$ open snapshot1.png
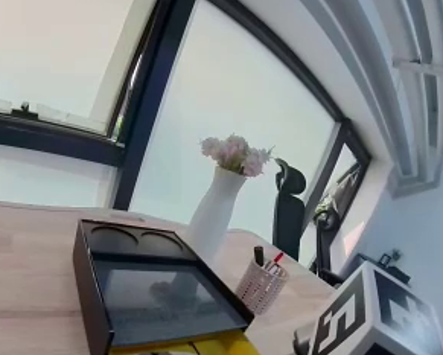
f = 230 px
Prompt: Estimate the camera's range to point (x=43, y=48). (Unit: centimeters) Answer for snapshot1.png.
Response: 76.8

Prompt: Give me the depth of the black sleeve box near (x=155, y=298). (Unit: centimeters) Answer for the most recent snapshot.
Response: 25.3

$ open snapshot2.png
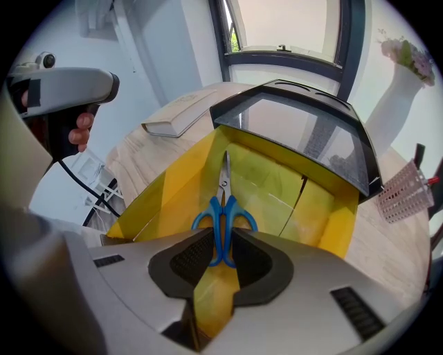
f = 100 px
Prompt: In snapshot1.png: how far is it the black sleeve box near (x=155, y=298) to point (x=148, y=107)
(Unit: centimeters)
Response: 83.0

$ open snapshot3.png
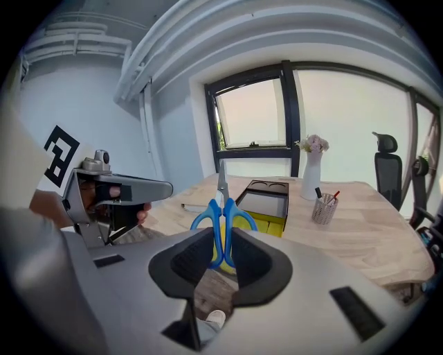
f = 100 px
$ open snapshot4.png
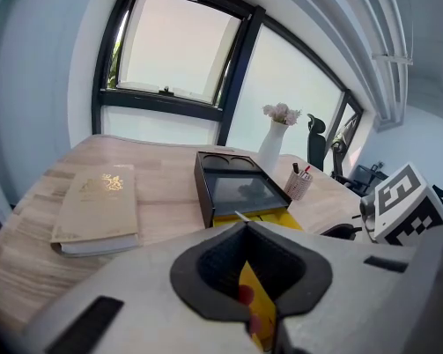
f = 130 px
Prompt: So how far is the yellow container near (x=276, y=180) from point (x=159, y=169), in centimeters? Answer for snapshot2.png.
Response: 20.8

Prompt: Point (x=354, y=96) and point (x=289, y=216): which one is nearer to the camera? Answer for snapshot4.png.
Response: point (x=289, y=216)

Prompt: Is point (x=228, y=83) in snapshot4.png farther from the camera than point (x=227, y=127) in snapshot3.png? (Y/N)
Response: N

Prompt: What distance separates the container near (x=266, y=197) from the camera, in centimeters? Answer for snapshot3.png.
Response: 42.9

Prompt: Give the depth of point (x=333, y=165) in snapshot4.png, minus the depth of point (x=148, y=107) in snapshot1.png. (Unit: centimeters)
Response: 24.6

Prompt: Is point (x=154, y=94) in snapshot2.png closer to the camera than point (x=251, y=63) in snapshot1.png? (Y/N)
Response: Y

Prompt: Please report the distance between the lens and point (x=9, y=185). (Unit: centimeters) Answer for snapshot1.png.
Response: 66.6

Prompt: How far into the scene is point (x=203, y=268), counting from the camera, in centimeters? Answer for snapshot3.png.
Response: 8.3

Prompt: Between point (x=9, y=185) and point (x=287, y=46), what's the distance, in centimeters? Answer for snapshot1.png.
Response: 163.3

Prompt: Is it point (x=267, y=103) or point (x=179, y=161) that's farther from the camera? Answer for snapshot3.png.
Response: point (x=179, y=161)

